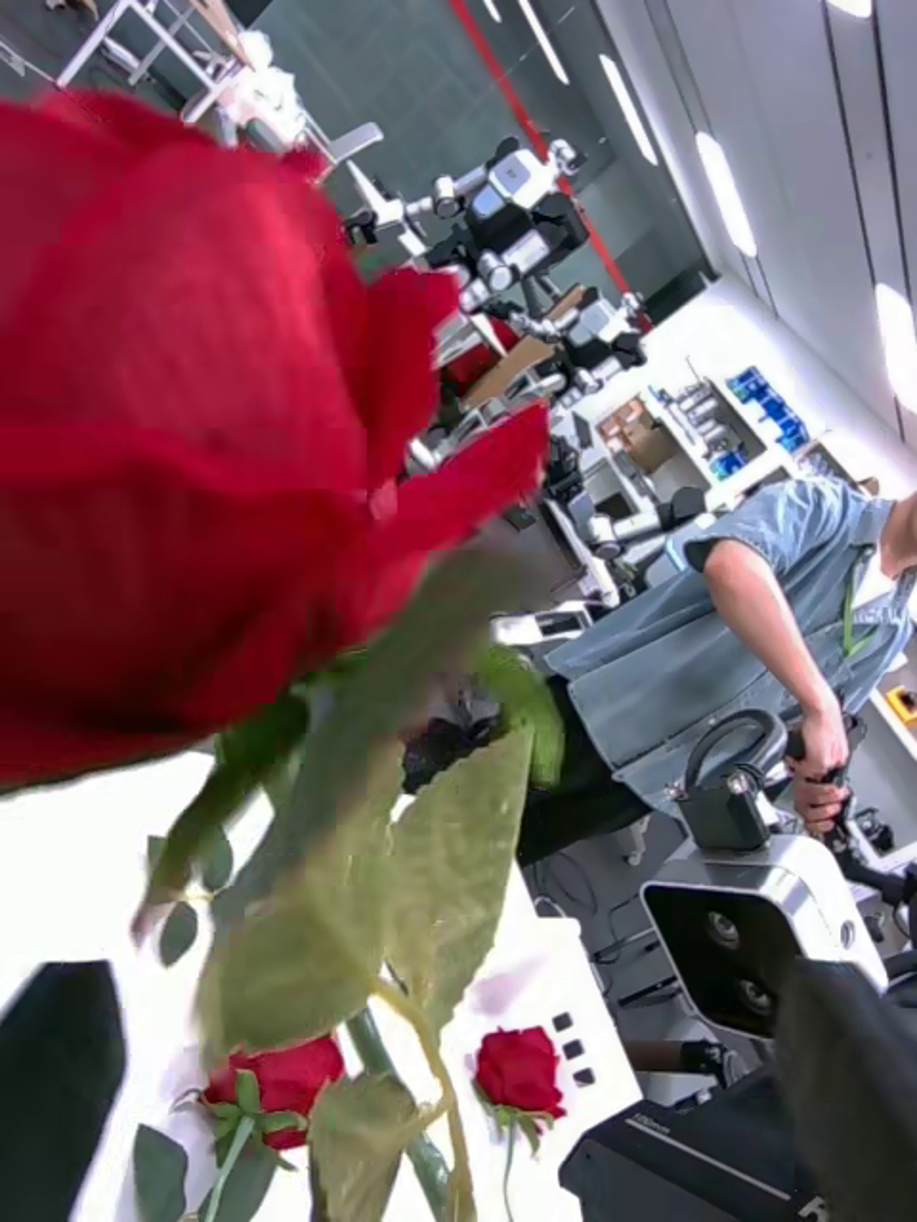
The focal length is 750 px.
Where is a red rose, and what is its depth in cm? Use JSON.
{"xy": [297, 1079], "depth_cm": 50.6}
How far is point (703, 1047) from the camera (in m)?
1.06
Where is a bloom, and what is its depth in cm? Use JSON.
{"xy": [524, 1072], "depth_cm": 65.0}
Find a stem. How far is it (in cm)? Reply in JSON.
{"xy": [247, 1127], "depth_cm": 48.0}
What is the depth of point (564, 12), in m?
4.63
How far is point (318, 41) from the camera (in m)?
4.13
